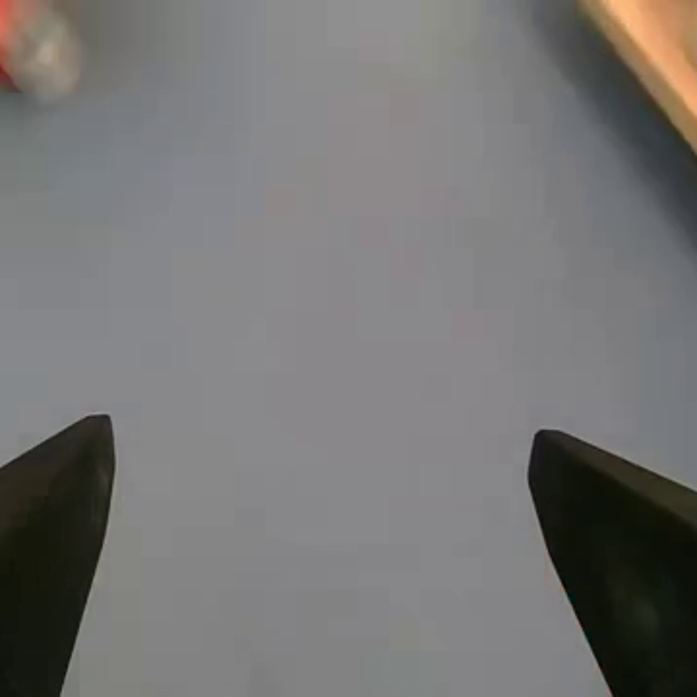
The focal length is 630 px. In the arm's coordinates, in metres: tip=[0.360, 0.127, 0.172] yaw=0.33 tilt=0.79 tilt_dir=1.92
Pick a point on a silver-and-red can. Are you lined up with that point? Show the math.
Silver-and-red can: pixel (8, 39)
Spot straight below the gripper: (308, 565)
Error right in the image ≈ -0.161 m
Error up in the image ≈ 0.276 m
Image right, in the arm's axes = (cos(yaw), sin(yaw)) = (cos(0.33), sin(0.33)) = (0.946, 0.324)
Image up, in the arm's axes = (-sin(yaw), cos(yaw)) = (-0.324, 0.946)
Move = error right * image right + error up * image up = -0.161 * (0.946, 0.324) + 0.276 * (-0.324, 0.946) = (-0.242, 0.209) m
New position = tip + move = (0.360, 0.127) + (-0.242, 0.209) = (0.118, 0.336) m
Distance to move = sqrt((-0.242)^2 + 0.209^2) = 0.320 m
Lined up (within 0.02 m)? 0.320 >= 0.02, so no
